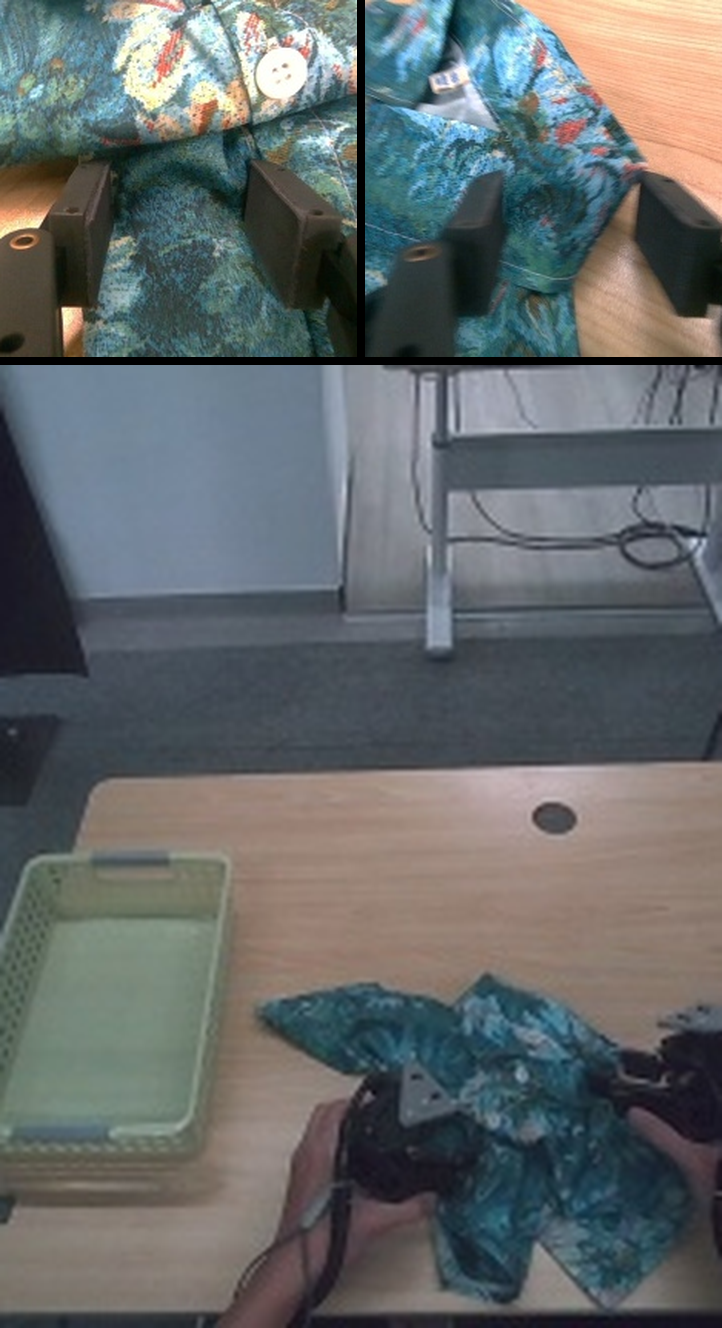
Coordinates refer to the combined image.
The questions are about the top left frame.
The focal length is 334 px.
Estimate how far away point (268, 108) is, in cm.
10.1
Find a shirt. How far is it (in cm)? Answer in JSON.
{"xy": [53, 86], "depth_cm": 11.8}
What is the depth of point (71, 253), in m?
0.073
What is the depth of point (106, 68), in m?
0.115
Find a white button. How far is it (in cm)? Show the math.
Location: (282, 73)
Opposite edges: (281, 48), (281, 99)
Size in the image = 99 - 48 = 51 px
Physical size ≈ 1.5 cm
Distance = focal length · physical size / size in the image = 334 · 1.5 / 51 = 9.8 cm
